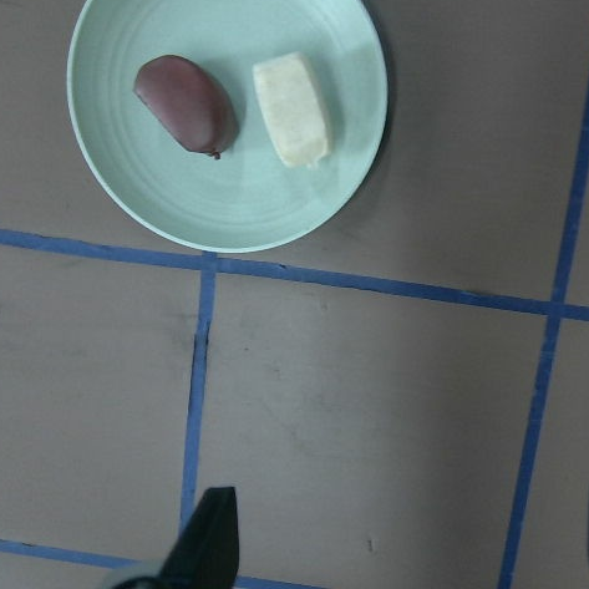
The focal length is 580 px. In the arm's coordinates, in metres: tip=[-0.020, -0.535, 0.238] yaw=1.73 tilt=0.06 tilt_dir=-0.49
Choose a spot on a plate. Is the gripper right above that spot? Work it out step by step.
Plate: at (240, 202)
Where the gripper would land: (394, 321)
Gap right in the image ≈ -0.102 m
Gap up in the image ≈ 0.083 m
Image right, in the arm's axes = (cos(yaw), sin(yaw)) = (cos(1.73), sin(1.73)) = (-0.159, 0.987)
Image up, in the arm's axes = (-sin(yaw), cos(yaw)) = (-0.987, -0.159)
Move = gap right · image right + gap up · image up = -0.102 · (-0.159, 0.987) + 0.083 · (-0.987, -0.159) = (-0.066, -0.114) m
Target = tip + move = (-0.020, -0.535) + (-0.066, -0.114) = (-0.086, -0.649) m
Length of the move = √((-0.066)² + (-0.114)²) = 0.132 m
Lined up (within 0.02 m)? 0.132 ≥ 0.02, so no
